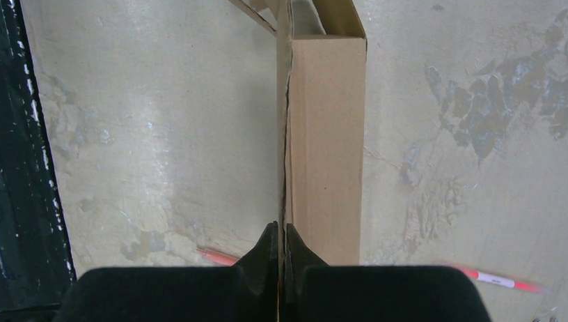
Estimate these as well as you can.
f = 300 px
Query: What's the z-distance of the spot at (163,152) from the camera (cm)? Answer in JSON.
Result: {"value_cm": 29.5}
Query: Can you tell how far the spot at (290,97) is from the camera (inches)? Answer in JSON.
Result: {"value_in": 7.7}
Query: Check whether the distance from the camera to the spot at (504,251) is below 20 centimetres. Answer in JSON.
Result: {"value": false}
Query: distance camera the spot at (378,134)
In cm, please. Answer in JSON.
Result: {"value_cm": 30.4}
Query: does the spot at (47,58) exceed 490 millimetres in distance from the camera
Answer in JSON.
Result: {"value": false}
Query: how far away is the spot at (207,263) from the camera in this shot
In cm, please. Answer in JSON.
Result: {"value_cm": 32.4}
